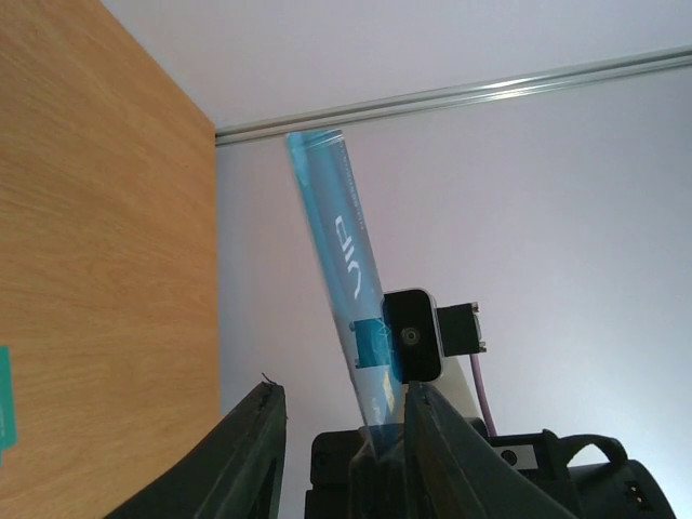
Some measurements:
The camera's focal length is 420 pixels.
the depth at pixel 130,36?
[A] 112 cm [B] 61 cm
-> B
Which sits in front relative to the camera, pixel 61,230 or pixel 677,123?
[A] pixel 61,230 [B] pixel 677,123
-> A
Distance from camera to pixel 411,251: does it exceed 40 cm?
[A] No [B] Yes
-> B
